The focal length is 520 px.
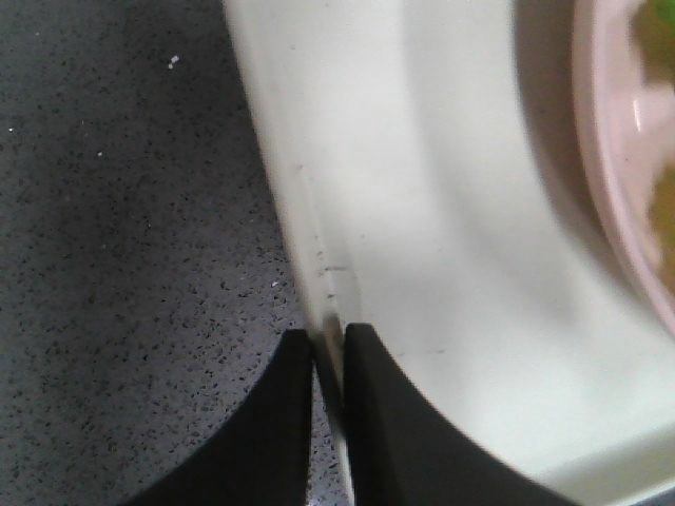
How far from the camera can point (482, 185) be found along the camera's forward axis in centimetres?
14.8

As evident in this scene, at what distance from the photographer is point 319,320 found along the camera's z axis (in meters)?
0.136

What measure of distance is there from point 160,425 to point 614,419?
18.1cm

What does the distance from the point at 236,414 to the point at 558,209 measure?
11.1 centimetres

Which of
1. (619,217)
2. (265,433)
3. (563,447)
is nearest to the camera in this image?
(265,433)

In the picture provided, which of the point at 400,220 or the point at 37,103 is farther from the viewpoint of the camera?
the point at 37,103

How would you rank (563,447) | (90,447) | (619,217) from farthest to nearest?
(90,447), (563,447), (619,217)

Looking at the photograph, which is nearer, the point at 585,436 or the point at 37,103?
the point at 585,436

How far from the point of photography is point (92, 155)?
0.823 feet

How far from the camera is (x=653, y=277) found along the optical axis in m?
0.135

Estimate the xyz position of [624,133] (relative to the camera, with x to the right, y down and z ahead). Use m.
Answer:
(0.079, -0.026, 0.139)

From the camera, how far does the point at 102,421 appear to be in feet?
0.769

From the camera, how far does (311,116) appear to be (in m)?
0.139

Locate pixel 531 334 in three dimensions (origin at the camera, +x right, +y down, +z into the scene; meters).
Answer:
(0.060, 0.030, 0.154)

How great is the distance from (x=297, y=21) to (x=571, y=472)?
150mm

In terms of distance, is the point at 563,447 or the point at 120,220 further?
the point at 120,220

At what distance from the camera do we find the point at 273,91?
144 mm

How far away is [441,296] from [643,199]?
59mm

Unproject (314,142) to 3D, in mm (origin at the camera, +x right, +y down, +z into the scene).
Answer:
(-3, -24, 140)

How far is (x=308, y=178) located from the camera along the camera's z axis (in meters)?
0.141

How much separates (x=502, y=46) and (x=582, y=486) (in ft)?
0.422

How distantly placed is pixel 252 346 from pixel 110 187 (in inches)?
4.00

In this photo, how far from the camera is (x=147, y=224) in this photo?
24.8 cm
